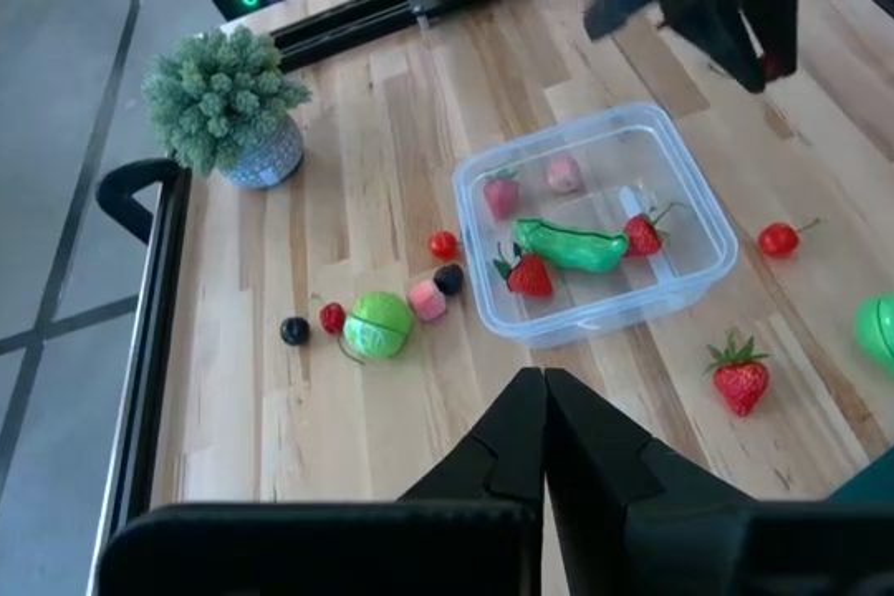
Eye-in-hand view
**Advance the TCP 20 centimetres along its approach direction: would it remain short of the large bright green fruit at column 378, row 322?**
yes

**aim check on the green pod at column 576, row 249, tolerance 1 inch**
no

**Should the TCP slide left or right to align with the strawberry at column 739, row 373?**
I'd say right.

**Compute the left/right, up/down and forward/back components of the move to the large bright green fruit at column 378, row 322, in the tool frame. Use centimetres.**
Shift 10.5 centimetres to the left, 9.6 centimetres down and 27.9 centimetres forward.

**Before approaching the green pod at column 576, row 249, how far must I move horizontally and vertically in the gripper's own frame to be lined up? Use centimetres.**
To line the gripper up with the green pod at column 576, row 249 in its own frame, it should move 4.5 centimetres to the right and 4.5 centimetres down.

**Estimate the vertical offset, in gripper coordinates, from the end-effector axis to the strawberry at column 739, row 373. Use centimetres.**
In the gripper frame, the vertical correction needed to align with the strawberry at column 739, row 373 is 9.7 centimetres down.

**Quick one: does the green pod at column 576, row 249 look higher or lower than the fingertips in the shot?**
The green pod at column 576, row 249 is higher in the shot.

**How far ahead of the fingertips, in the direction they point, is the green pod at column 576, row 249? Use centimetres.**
30.1 centimetres ahead.

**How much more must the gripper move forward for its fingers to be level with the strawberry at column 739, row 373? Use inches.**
Around 7.8 inches forward.

